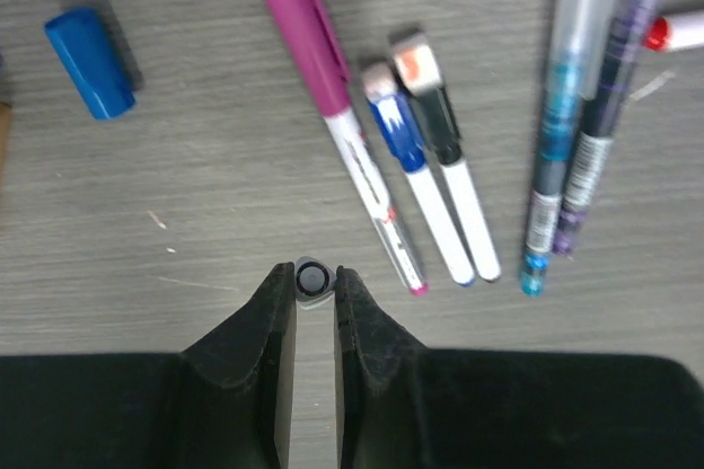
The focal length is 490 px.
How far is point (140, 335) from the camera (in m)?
0.252
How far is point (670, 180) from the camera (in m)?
0.191
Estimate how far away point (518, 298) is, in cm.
23.6
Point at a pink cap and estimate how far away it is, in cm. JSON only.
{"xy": [295, 3], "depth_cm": 13.7}
